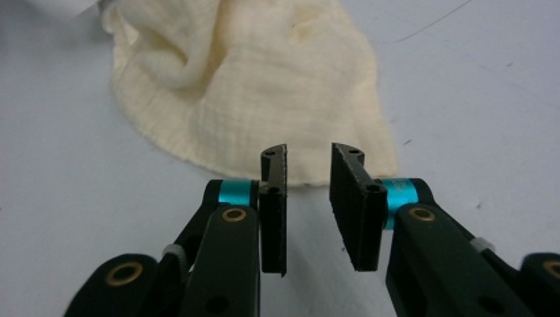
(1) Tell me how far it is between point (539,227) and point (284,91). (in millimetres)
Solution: 122 mm
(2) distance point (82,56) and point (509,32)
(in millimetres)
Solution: 294 mm
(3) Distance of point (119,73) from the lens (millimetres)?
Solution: 188 mm
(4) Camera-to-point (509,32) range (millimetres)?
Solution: 183 mm
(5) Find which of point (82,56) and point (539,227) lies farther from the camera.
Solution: Point (82,56)
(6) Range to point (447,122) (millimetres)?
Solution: 151 mm
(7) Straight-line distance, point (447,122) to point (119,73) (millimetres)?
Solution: 201 mm
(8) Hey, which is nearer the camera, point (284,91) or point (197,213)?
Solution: Point (197,213)
